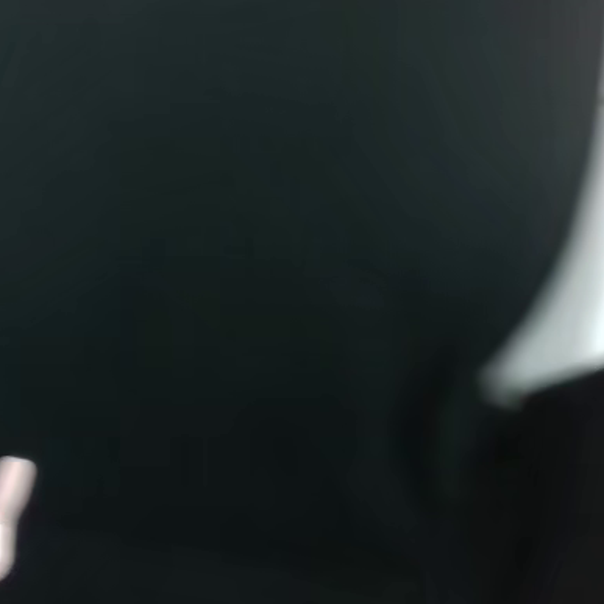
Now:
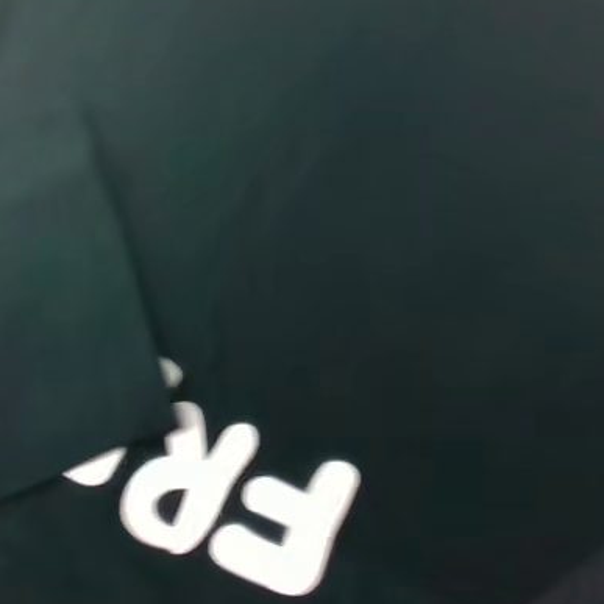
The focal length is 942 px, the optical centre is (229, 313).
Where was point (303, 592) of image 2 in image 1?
[3, 575]
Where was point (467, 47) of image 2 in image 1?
[60, 73]
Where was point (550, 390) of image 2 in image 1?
[159, 337]
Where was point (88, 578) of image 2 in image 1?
out of view
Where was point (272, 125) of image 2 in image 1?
out of view
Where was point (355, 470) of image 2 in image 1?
[26, 460]
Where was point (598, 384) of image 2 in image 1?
[193, 319]
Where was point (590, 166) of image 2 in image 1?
[165, 141]
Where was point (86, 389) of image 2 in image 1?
out of view
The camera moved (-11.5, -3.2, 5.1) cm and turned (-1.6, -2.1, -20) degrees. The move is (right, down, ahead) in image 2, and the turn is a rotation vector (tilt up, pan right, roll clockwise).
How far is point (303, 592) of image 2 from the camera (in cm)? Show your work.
Same point in image 1: (3, 575)
Lens distortion: small
Corrected for the turn = (3, 575) rotated by (1.6, 2.1, 20) degrees = (-30, 460)
Shift in x = -30 - 303 = -333 px
Pixels from centre = -30 - 229 = -259 px
Depth = (focal length × move right - pixels from centre × move ahead) / shift = (942 × (-11.5) - (-259) × 5.1) / (-333) = (-10833 - (-1320.9)) / (-333) = -9512.1 / (-333) = 28.6 cm
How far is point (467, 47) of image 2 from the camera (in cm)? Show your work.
Same point in image 1: (60, 73)
Lens distortion: small
Corrected for the turn = (60, 73) rotated by (1.6, 2.1, 20) degrees = (190, 9)
Shift in x = 190 - 467 = -277 px
Pixels from centre = 190 - 229 = -39 px
Depth = (focal length × move right - pixels from centre × move ahead) / shift = (942 × (-11.5) - (-39) × 5.1) / (-277) = (-10833 - (-198.9)) / (-277) = -10634.1 / (-277) = 38.4 cm
